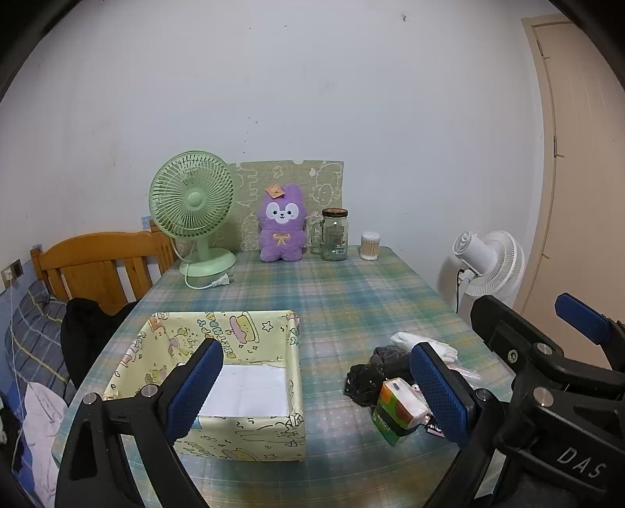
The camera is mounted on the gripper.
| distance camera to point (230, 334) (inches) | 11 |
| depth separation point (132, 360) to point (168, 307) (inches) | 10 |
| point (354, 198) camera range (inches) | 30 |
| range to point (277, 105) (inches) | 25 |
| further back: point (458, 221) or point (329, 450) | point (458, 221) |
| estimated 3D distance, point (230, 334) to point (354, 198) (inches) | 24 |
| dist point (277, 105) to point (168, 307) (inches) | 25 |
